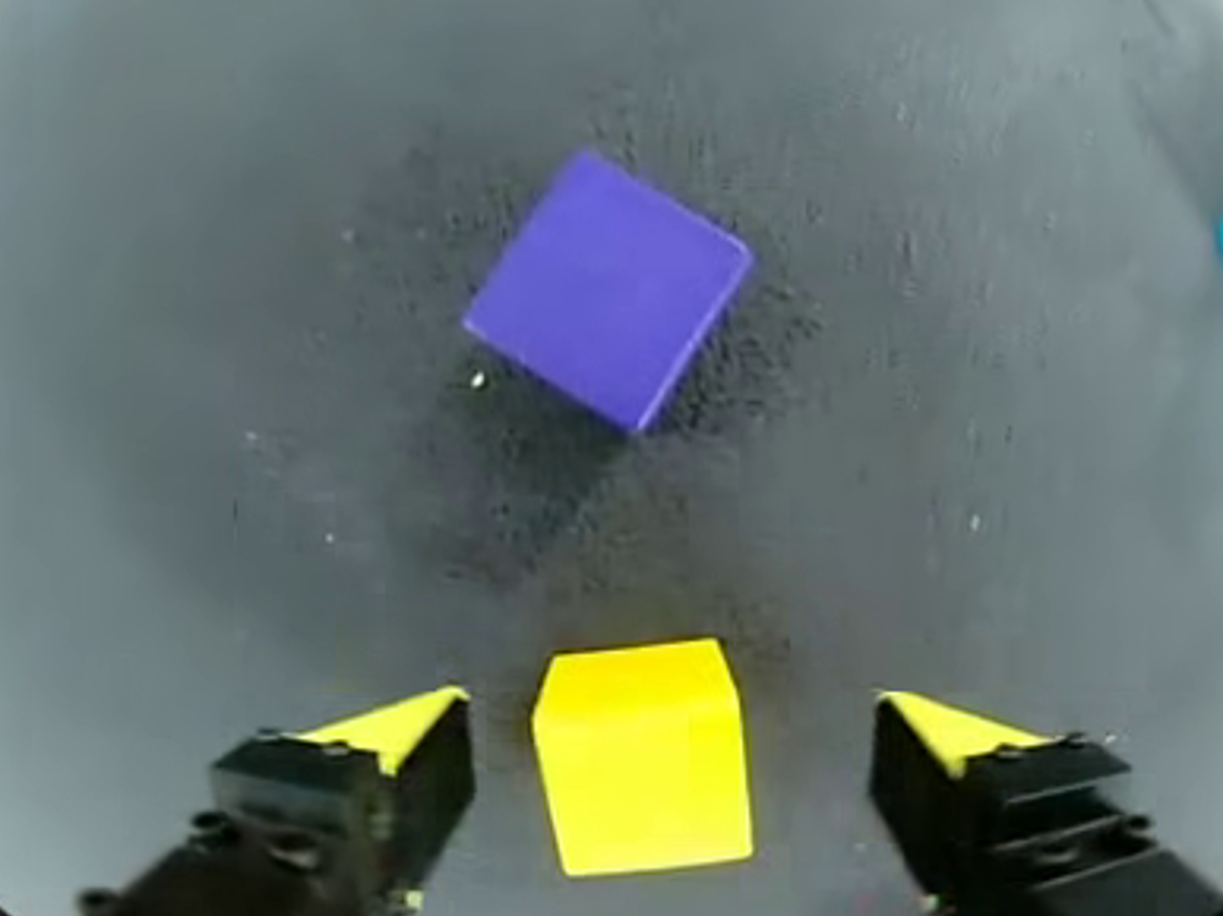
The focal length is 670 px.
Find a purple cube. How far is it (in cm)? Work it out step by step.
Position in the image: (611, 292)
Edges: (548, 384), (669, 195)
Size in the image = √((669 − 548)² + (384 − 195)²) = 224 px
True size ≈ 3.1 cm
Distance from the camera = focal length × true size / size in the image = 670 × 3.1 / 224 = 9.3 cm
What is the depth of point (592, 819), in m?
0.091
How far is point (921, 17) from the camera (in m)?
0.119
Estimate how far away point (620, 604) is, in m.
0.120
